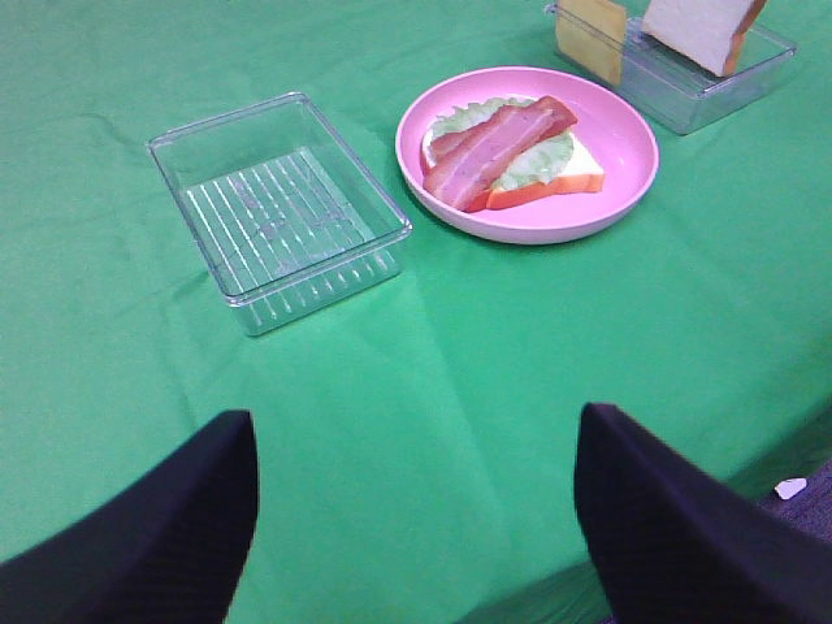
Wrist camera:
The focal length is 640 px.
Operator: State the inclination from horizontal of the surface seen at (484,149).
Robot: 6°
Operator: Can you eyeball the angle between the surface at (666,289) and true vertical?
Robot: 90°
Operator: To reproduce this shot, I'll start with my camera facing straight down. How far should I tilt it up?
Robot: 38°
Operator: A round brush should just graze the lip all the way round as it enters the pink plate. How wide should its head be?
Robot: 0.198 m
